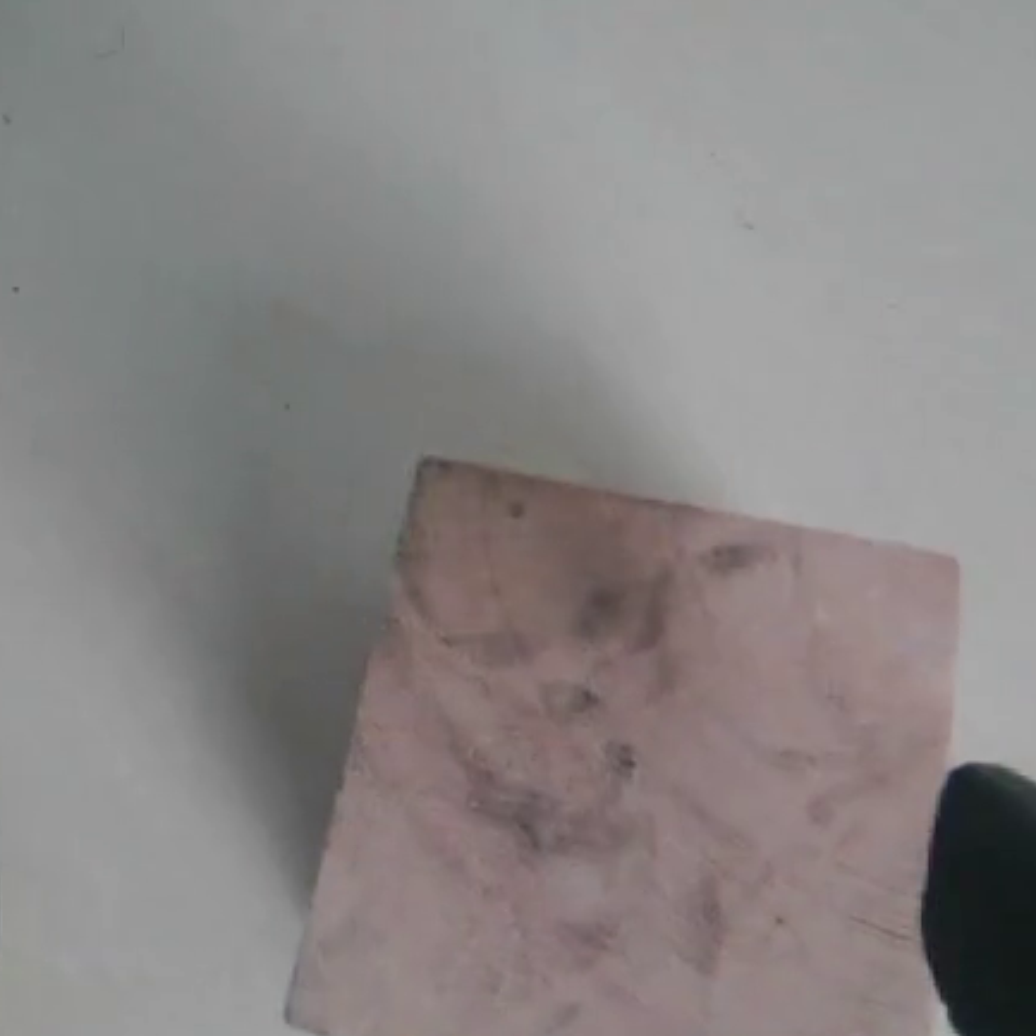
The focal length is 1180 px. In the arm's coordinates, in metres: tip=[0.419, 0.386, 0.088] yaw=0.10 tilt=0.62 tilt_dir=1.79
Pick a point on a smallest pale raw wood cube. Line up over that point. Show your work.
Smallest pale raw wood cube: pixel (623, 874)
Going straight down, the gripper lands at: (466, 831)
Offset right in the image ~ 0.020 m
Offset up in the image ~ -0.005 m
Image right, in the arm's axes = (cos(yaw), sin(yaw)) = (cos(0.10), sin(0.10)) = (0.995, 0.100)
Image up, in the arm's axes = (-sin(yaw), cos(yaw)) = (-0.100, 0.995)
Move = offset right * image right + offset up * image up = 0.020 * (0.995, 0.100) + (-0.005) * (-0.100, 0.995) = (0.020, -0.003) m
Goal = tip + move = (0.419, 0.386) + (0.020, -0.003) = (0.439, 0.383) m
Length of the move = sqrt(0.020**2 + (-0.003)**2) = 0.02022 m
Lined up before the move (within 0.02 m)? 0.02022 >= 0.02, so no
